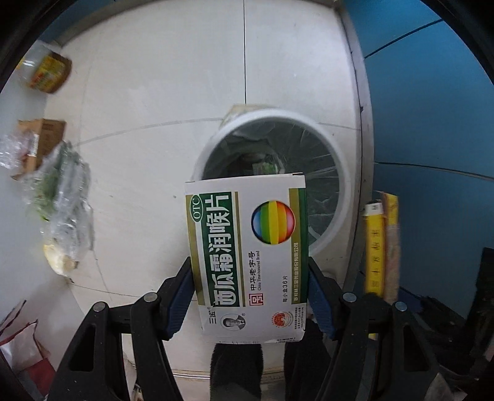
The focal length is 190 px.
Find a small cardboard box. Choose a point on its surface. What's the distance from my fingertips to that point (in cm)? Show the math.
Where the fingertips would meet: at (246, 258), depth: about 13.1 cm
Small cardboard box: at (247, 224), depth: about 9.7 cm
Forward = object depth - fingertip depth = 9.7 - 13.1 = -3.4 cm
Right of the fingertips: about 0.1 cm
Down from the fingertips: about -2.7 cm
Total distance = sqrt(forward^2 + right^2 + down^2) = sqrt((-3.4)^2 + 0.1^2 + (-2.7)^2) = 4.3 cm
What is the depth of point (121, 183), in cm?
48.4
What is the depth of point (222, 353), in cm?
43.7
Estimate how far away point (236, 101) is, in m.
0.472
